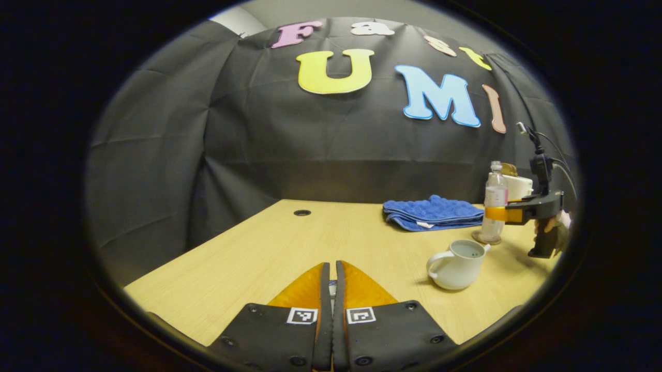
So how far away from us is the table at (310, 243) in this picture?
336 mm
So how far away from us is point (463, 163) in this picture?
520 mm
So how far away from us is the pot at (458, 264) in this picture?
146 mm
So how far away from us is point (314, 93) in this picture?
547 mm
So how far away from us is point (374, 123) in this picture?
553 mm
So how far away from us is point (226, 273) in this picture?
195 mm
